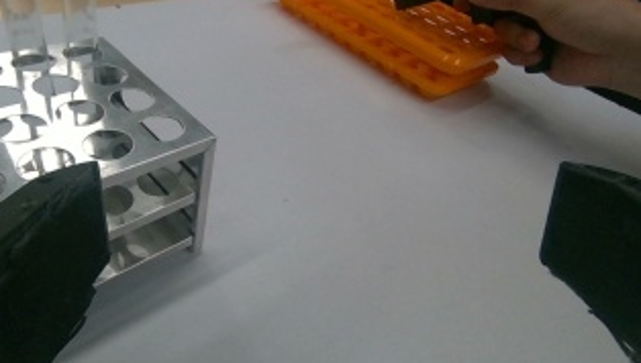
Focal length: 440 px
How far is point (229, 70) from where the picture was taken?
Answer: about 0.370 m
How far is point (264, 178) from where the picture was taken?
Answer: about 0.281 m
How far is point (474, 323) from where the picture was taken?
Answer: about 0.242 m
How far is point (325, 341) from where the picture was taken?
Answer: about 0.209 m
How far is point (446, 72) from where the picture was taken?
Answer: about 0.416 m
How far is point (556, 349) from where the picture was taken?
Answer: about 0.244 m
